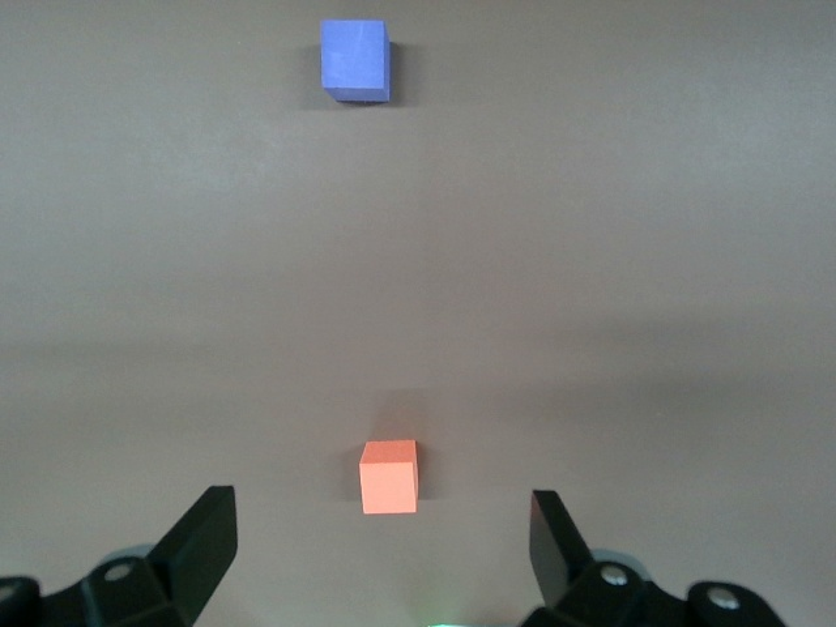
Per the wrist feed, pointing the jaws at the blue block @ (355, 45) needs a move up.
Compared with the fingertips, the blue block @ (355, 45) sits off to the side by 4.8 centimeters left.
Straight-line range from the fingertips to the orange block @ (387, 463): 41.9 centimeters.
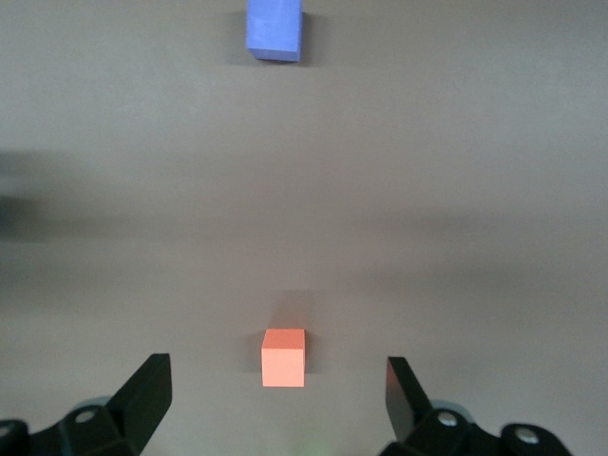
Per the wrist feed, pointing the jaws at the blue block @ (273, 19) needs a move up.
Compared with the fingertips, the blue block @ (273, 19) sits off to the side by 2.5 centimeters left.
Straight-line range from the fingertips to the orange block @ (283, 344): 39.2 centimeters.
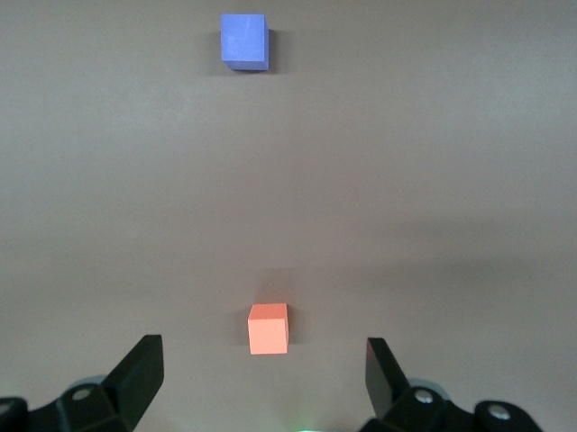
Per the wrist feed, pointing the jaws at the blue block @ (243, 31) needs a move up.
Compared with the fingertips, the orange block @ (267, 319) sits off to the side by 2.4 centimeters left.
